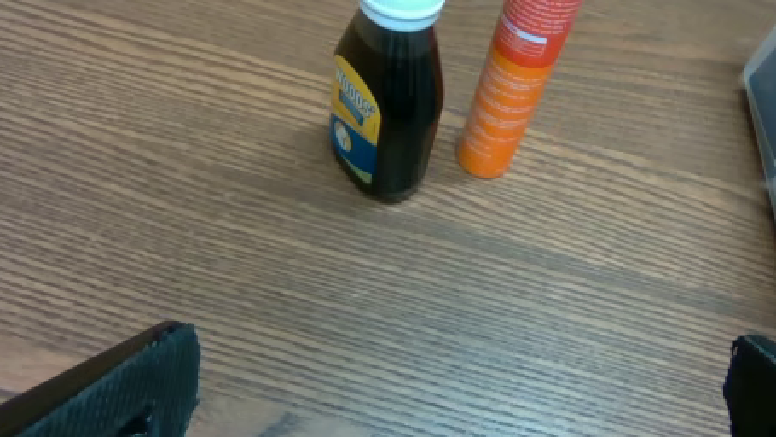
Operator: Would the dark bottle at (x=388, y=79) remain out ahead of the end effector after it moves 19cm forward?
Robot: No.
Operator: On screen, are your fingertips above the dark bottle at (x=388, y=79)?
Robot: No.
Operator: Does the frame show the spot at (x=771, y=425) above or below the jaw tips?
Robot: Below.
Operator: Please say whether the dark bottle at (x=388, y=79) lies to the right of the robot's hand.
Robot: No.
